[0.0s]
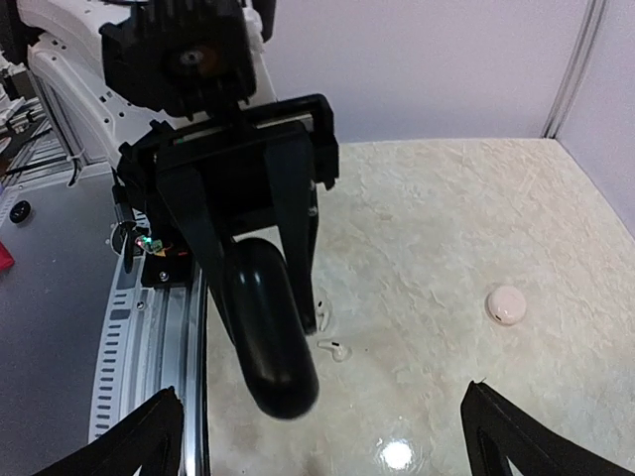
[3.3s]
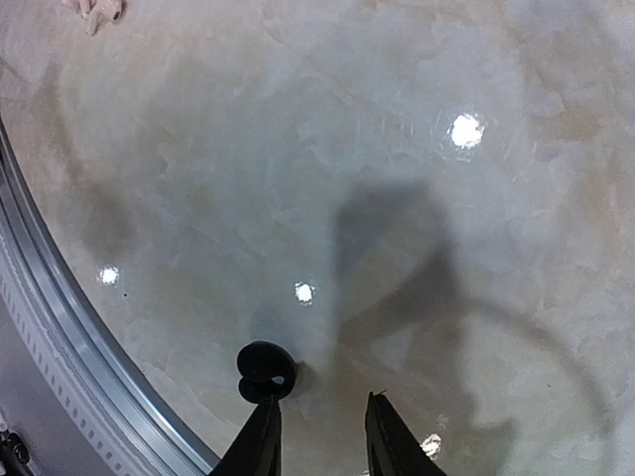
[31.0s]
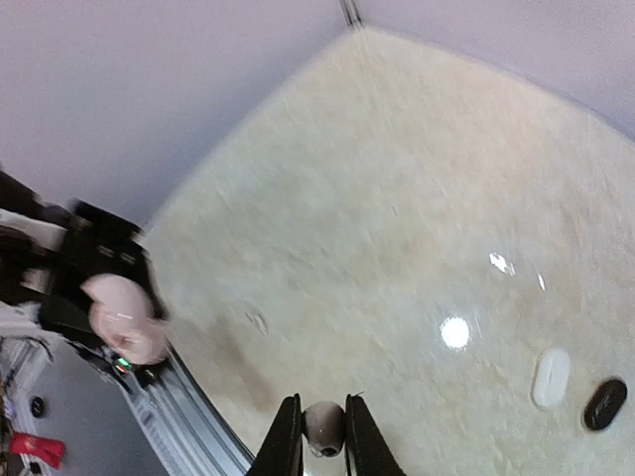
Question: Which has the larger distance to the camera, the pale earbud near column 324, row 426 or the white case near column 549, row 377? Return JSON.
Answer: {"answer": "white case"}

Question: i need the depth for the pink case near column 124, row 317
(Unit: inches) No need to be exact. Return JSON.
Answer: {"answer_in": 6}

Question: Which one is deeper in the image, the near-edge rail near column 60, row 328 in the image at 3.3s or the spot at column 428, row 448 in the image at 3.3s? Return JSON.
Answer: {"answer": "near-edge rail near column 60, row 328 in the image at 3.3s"}

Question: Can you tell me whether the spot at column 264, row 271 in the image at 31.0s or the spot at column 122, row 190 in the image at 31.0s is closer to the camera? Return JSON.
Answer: {"answer": "spot at column 264, row 271 in the image at 31.0s"}

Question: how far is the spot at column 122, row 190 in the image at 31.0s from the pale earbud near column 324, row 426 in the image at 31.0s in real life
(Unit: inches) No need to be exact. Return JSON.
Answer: {"answer_in": 24}

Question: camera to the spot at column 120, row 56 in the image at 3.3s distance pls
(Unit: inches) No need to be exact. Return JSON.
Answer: {"answer_in": 5}

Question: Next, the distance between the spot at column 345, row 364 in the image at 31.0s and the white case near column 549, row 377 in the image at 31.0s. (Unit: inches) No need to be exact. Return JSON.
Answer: {"answer_in": 10}

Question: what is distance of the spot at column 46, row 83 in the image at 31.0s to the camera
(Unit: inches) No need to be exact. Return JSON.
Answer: {"answer_in": 14}

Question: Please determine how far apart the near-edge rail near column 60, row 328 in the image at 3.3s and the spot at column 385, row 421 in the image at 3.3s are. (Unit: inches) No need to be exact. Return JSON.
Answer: {"answer_in": 9}

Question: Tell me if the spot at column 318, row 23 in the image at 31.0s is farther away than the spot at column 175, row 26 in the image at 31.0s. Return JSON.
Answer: {"answer": true}

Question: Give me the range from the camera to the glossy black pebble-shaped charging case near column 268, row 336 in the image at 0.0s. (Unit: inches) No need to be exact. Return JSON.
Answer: {"answer_in": 4}

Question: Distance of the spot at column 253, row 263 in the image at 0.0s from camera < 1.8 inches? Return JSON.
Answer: {"answer": false}

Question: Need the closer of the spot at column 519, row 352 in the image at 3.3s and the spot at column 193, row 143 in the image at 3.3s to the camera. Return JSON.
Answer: {"answer": "spot at column 519, row 352 in the image at 3.3s"}

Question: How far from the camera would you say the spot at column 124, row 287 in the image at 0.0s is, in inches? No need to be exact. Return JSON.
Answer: {"answer_in": 15}

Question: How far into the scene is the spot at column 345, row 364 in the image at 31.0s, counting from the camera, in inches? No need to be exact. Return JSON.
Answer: {"answer_in": 15}

